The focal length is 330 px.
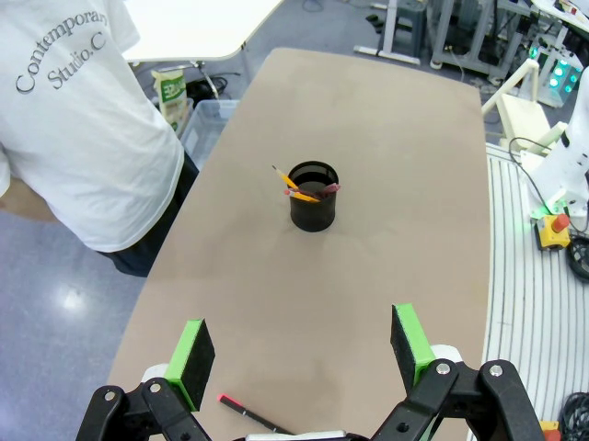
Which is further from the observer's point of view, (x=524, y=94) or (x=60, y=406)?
(x=524, y=94)

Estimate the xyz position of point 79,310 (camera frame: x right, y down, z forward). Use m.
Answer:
(-1.162, 0.443, 1.492)

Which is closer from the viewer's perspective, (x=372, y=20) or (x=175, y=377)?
(x=175, y=377)

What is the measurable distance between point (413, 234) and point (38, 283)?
6.735ft

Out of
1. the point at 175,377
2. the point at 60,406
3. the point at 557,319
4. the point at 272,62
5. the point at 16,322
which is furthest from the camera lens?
the point at 16,322

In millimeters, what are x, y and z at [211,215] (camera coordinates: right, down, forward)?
(-162, -23, 622)

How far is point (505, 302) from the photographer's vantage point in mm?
640

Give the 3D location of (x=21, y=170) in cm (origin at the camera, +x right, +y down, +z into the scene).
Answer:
(-49.5, -10.3, 45.0)

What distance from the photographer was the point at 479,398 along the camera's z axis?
8.4 cm

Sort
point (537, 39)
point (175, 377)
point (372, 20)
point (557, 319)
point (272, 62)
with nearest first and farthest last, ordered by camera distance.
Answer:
point (175, 377) → point (557, 319) → point (272, 62) → point (537, 39) → point (372, 20)

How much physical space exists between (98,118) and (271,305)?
45.4 centimetres

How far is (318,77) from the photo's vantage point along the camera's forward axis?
80.7 centimetres

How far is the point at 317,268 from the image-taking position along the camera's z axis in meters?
0.564

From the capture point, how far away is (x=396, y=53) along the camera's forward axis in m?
2.342

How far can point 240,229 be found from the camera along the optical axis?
606 mm

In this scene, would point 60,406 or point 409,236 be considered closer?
point 409,236

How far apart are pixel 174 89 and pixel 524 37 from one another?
2.415 metres

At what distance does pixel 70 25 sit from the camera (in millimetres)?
378

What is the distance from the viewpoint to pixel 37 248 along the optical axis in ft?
5.522

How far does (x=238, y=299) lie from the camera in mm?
543

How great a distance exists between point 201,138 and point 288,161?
4.768 feet

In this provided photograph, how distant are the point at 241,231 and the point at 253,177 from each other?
0.396 feet

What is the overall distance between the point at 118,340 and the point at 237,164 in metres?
1.256
